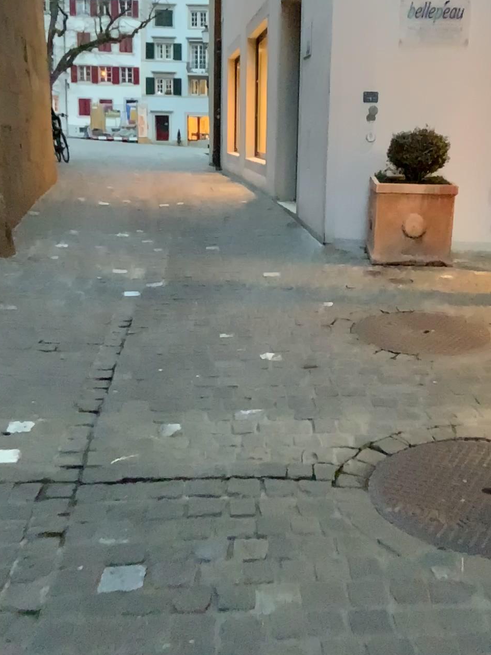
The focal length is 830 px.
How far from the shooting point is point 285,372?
11.6 ft

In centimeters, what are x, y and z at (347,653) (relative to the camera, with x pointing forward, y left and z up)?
(183, -22, -70)

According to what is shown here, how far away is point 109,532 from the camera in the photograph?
7.71ft

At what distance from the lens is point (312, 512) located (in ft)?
7.95

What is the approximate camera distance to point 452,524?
2.34m

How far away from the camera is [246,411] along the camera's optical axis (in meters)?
3.13

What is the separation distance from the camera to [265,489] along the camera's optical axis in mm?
2569

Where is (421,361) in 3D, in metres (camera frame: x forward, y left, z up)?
(3.65, -0.78, -0.15)

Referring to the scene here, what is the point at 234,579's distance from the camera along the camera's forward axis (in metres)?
2.12

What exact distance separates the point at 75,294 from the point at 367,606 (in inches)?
123

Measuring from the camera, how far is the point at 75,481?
8.63 feet

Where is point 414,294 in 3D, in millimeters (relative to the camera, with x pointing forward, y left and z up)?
(4697, -967, 188)

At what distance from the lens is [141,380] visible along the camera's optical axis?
135 inches
